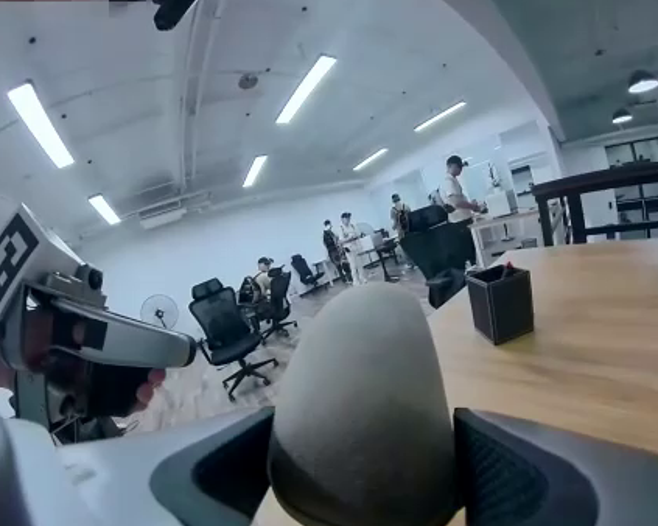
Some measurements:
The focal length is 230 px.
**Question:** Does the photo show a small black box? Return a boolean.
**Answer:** true

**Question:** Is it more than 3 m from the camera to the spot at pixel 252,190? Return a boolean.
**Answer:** true

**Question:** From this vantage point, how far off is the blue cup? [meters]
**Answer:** I'd need a view that shows the blue cup, and this one doesn't.

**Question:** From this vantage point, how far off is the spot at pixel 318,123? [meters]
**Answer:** 4.72 m

